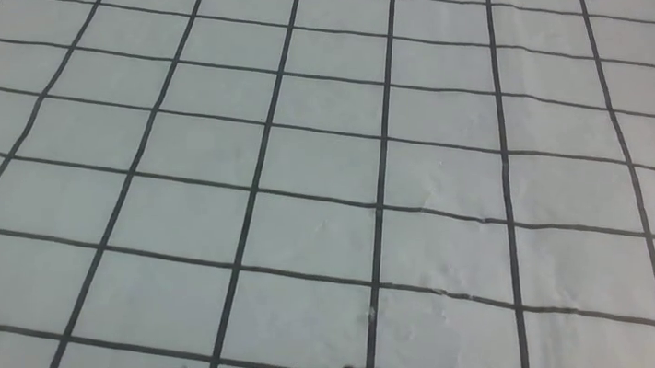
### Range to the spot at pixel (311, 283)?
10.7 in

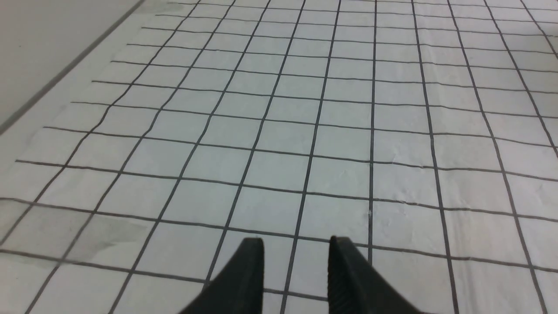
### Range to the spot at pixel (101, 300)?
8.6 in

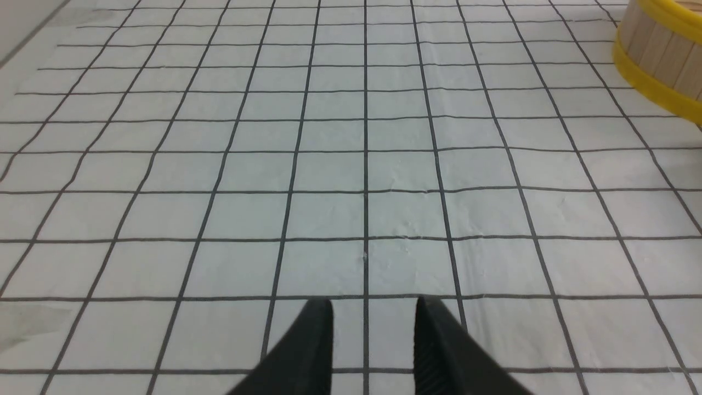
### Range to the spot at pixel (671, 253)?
10.5 in

